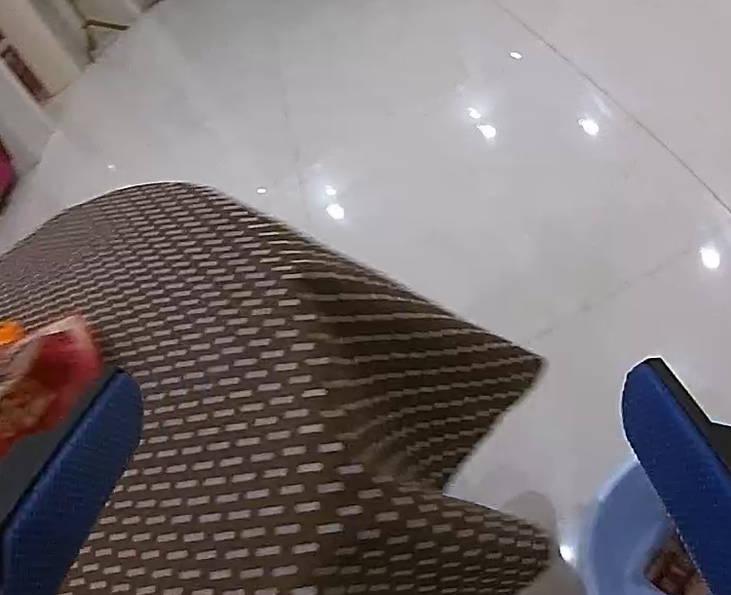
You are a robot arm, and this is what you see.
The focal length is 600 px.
Quick one: the surface at (691, 237) nearer the lens than the surface at (46, 102)?
yes
What is the depth value of the surface at (9, 531)? Report lengths in mm.
about 72 millimetres
Any reddish-brown wrapper in view?
yes
